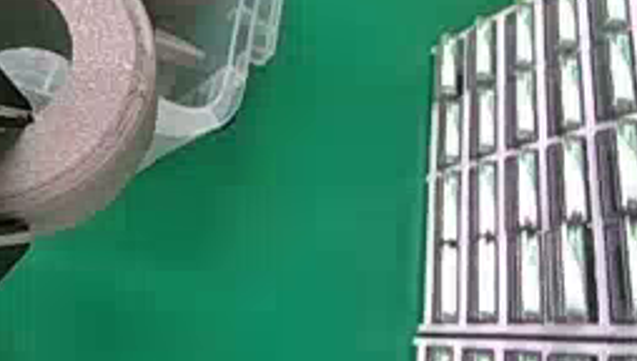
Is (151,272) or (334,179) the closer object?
(151,272)

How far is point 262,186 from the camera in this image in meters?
0.478

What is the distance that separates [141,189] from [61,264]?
82 millimetres

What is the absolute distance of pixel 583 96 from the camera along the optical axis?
488 mm

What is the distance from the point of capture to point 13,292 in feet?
1.110

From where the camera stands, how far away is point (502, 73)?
0.563 metres

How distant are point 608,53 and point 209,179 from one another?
0.350 meters

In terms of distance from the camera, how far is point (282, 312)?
0.463m

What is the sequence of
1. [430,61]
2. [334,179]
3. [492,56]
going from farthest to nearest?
[430,61]
[492,56]
[334,179]

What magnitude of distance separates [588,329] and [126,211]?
13.90 inches

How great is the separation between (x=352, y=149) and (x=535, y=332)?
22.7 cm

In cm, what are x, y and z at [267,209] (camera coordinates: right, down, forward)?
(-4.6, 2.5, 47.5)

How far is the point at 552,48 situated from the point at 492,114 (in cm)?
7.8

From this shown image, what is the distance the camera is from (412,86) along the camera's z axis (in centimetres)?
63.0

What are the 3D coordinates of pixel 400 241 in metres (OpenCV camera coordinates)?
(0.080, 0.062, 0.565)

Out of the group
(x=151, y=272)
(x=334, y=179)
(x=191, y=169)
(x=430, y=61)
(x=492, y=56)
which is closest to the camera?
(x=151, y=272)

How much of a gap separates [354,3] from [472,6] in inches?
8.40

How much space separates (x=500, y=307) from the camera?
0.489 m

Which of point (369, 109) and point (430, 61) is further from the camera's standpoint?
point (430, 61)

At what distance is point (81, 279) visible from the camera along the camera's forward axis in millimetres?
367

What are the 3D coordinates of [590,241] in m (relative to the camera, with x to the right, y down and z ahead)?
(0.206, 0.047, 0.443)

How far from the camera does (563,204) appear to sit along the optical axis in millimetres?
471

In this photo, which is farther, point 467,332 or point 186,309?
point 467,332
